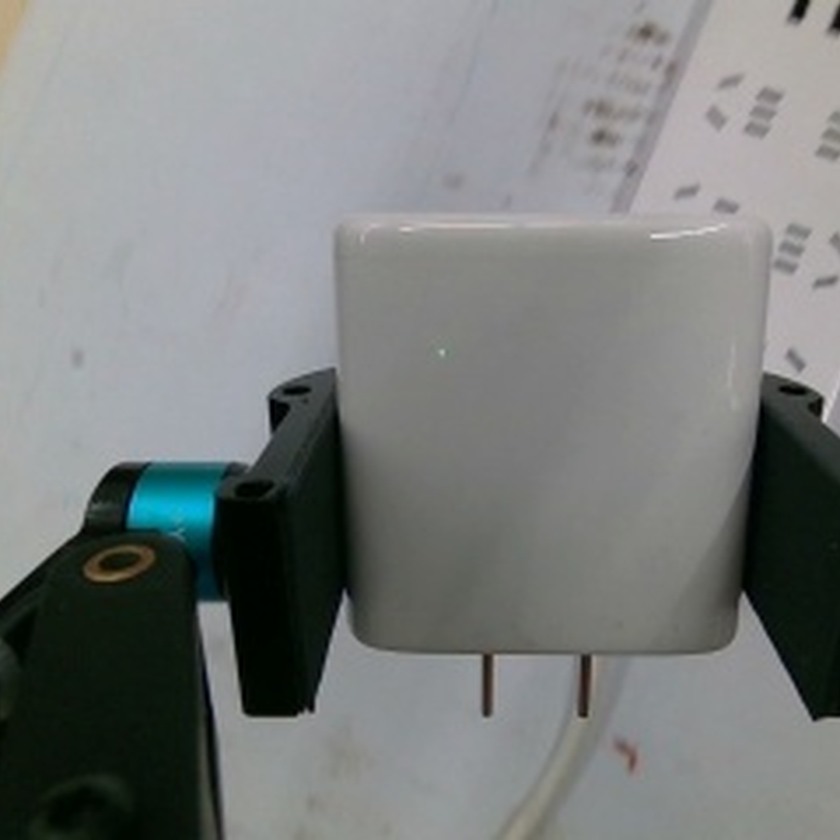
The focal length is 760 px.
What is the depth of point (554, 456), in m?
0.09
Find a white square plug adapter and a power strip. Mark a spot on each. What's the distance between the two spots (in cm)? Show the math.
White square plug adapter: at (554, 334), depth ≈ 8.5 cm
Power strip: at (817, 89), depth ≈ 25.7 cm
Gap in the image plane ≈ 15.0 cm
Depth gap = 25.7 - 8.5 = 17.2 cm
Total distance = √(gap in the image plane² + depth gap²) = √(15.0² + 17.2²) = 22.8 cm
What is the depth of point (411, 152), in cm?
30.5
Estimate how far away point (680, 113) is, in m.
0.26
